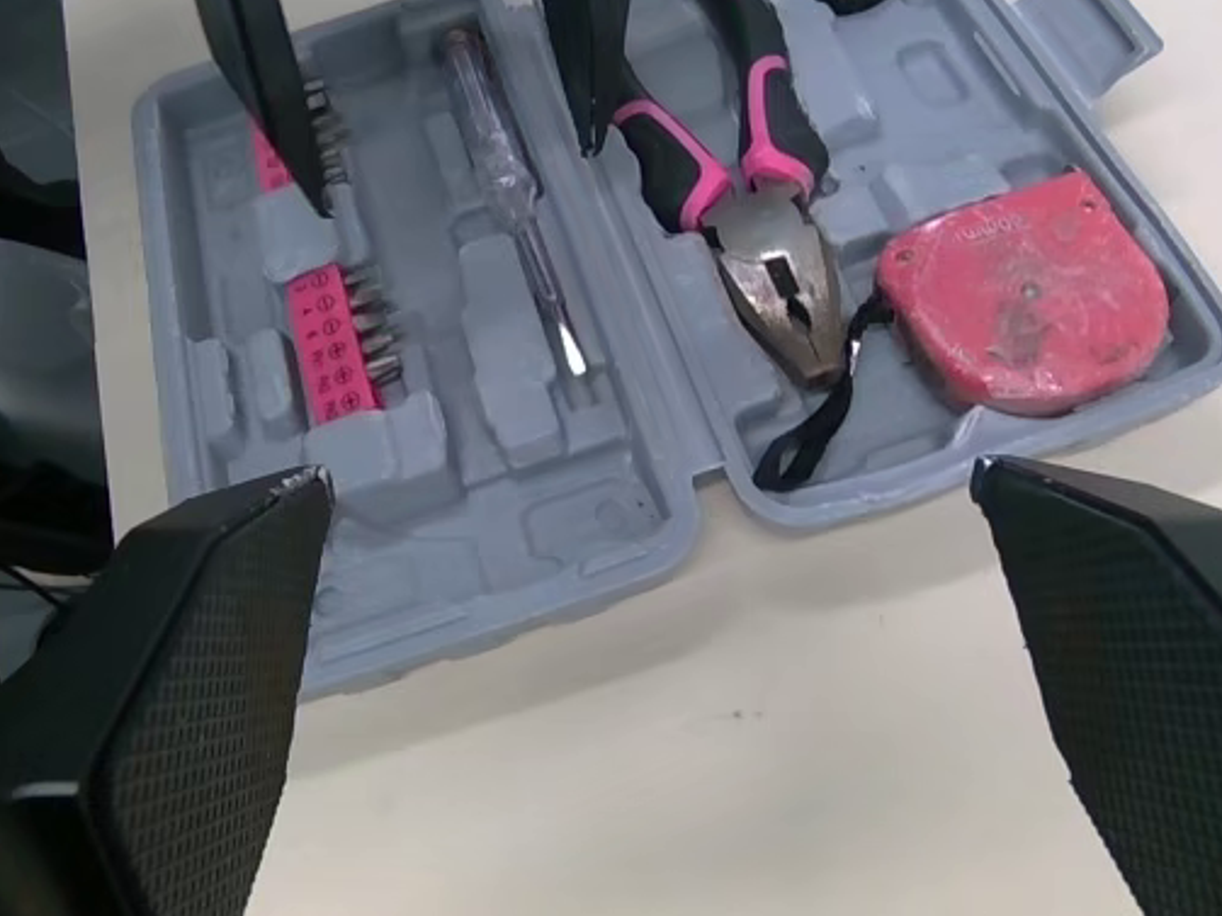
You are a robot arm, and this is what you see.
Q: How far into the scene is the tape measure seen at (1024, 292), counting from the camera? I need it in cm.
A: Approximately 21.8 centimetres.
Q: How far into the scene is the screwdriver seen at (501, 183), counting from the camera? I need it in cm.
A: Approximately 26.1 centimetres.
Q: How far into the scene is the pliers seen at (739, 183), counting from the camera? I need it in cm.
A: Approximately 25.6 centimetres.
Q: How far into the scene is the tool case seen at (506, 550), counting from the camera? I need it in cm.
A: Approximately 22.5 centimetres.
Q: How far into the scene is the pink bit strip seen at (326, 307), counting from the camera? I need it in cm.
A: Approximately 25.0 centimetres.
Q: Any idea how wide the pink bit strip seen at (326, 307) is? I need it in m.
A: Approximately 0.017 metres.
